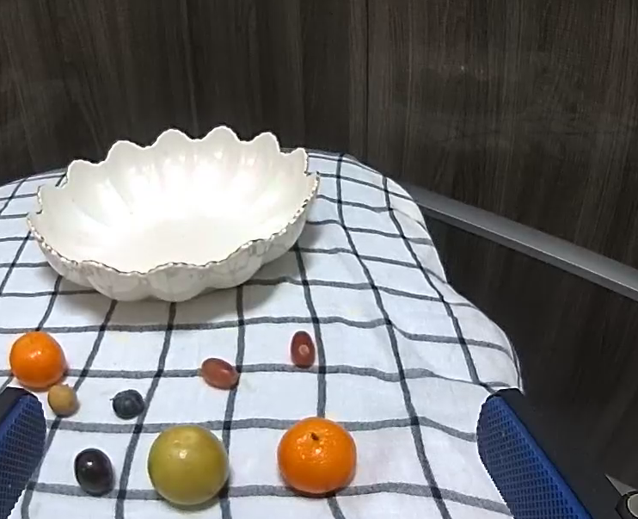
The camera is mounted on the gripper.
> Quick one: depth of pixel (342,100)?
Estimated at 728 millimetres.
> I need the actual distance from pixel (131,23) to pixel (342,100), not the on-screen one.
About 380 millimetres, straight-line.
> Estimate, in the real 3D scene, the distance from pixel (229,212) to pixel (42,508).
The distance is about 371 millimetres.
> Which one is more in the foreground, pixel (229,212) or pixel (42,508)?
Closer: pixel (42,508)
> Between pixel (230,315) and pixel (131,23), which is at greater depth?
Pixel (131,23).
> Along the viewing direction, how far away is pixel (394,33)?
Close to 625 millimetres.
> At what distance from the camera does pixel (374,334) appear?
Somewhere near 409 millimetres.
